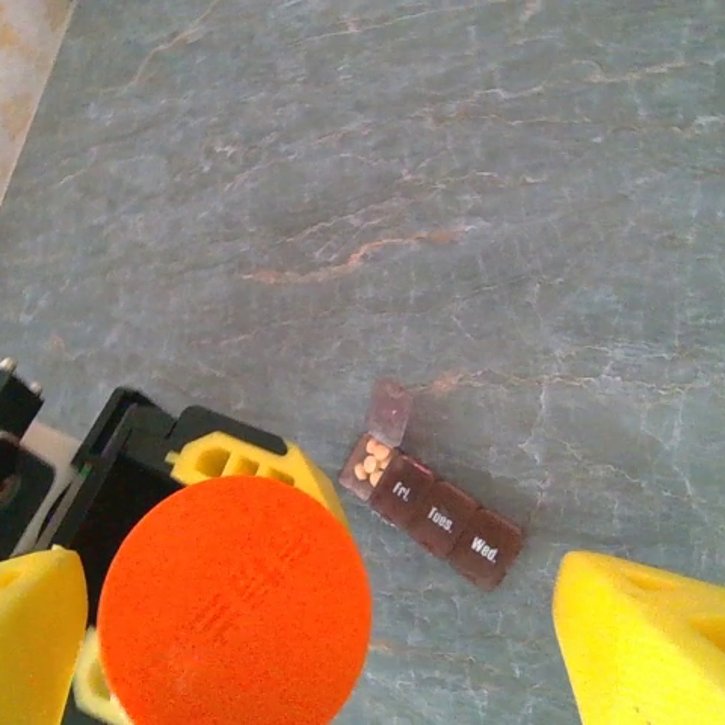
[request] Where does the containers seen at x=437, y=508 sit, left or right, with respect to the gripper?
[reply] right
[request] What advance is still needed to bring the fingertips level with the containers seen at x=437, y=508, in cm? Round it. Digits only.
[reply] 20
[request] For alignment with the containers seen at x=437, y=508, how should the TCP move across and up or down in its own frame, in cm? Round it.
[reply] 7 right, then 16 down
